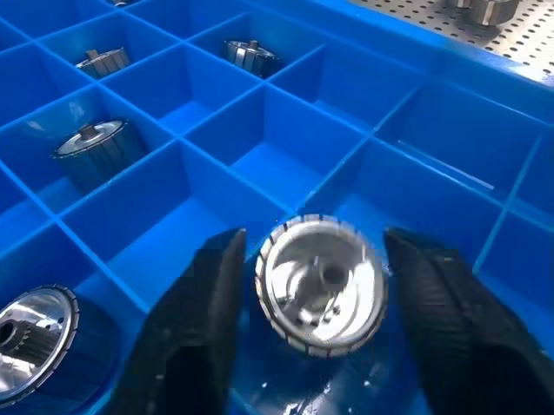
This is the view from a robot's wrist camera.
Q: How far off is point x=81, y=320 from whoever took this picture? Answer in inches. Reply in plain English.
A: About 4.0 inches from the camera.
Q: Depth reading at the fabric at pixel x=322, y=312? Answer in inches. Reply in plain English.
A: I'd need a view that shows the fabric, and this one doesn't.
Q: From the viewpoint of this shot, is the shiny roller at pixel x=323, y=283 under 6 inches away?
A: yes
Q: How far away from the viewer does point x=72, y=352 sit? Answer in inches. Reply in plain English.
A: I'd estimate 3.8 inches.
